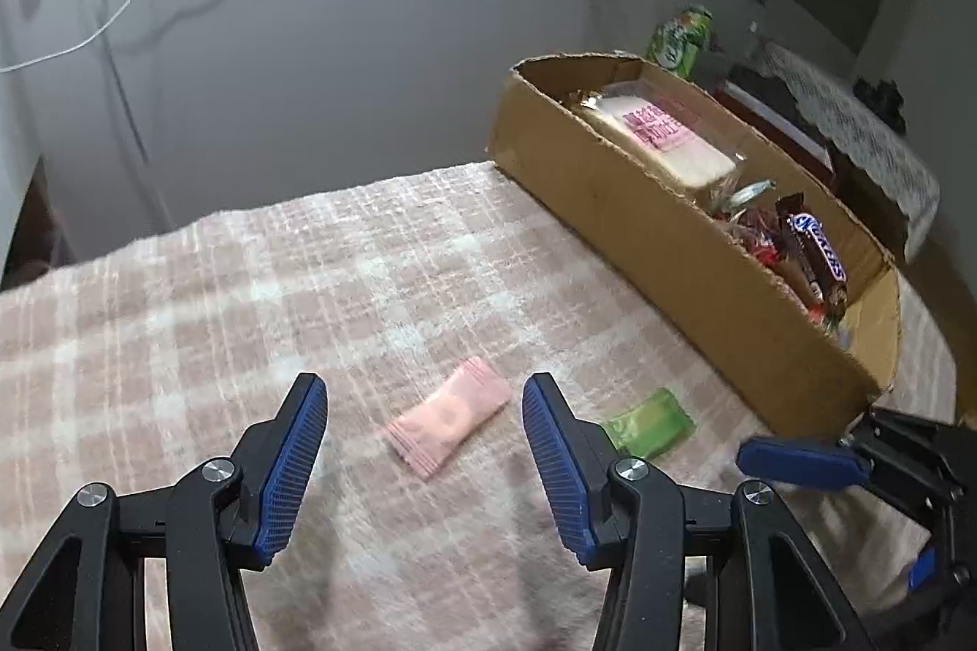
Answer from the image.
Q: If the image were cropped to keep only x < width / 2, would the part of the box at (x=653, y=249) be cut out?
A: yes
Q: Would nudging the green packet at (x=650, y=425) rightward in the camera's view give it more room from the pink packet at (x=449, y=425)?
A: yes
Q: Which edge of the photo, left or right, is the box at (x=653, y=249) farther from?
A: left
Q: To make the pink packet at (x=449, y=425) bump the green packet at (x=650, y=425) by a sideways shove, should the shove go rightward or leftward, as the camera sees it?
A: rightward
